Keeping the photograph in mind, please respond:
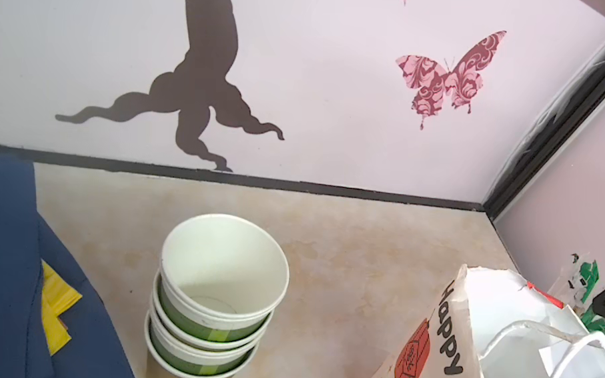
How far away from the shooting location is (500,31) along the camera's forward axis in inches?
25.42

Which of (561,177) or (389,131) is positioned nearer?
(389,131)

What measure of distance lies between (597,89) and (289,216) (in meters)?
0.569

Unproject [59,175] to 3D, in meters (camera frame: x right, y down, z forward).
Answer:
(-0.248, -0.009, 0.564)

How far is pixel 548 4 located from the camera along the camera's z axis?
623 mm

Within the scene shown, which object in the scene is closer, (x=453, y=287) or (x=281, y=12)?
(x=453, y=287)

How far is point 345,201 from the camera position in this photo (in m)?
0.717

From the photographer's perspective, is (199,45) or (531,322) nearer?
(531,322)

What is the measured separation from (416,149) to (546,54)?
0.259 m

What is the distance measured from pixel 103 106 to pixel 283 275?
34.4cm

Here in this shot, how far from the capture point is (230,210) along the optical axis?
2.019ft

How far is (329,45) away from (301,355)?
0.362 metres

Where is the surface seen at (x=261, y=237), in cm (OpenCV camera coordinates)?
(-2.9, 3.7, 37.7)

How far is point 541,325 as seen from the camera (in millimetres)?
319

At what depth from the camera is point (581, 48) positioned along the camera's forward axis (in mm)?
694

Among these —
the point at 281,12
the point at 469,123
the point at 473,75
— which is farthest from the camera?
the point at 469,123

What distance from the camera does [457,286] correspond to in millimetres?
290

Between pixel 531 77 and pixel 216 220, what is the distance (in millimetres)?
605

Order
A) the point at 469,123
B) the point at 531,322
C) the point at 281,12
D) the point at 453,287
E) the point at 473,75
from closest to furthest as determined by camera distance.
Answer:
the point at 453,287 → the point at 531,322 → the point at 281,12 → the point at 473,75 → the point at 469,123

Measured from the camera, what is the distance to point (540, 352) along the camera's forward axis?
1.070ft

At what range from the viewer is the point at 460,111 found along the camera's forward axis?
74.2 cm

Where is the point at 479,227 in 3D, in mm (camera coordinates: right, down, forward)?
(342, 66, 816)

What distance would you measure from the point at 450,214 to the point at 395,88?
0.860 feet
